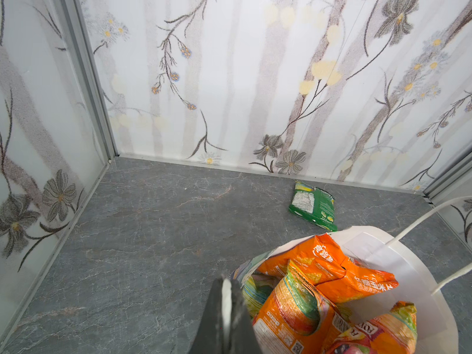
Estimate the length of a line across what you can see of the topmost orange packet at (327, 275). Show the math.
Actual size ≈ 5.9 cm
Opposite edges: (321, 292), (339, 246)
Size in the image = √((339 − 321)² + (292 − 246)²) = 49 px
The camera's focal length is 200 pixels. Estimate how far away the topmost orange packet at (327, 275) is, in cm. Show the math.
Depth = focal length × actual size / size in the image = 200 × 5.9 / 49 = 24.1 cm
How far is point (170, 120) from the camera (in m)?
0.580
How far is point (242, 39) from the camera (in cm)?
45.9
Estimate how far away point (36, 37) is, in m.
0.349
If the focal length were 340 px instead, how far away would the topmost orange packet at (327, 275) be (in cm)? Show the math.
Depth = focal length × actual size / size in the image = 340 × 5.9 / 49 = 40.9 cm
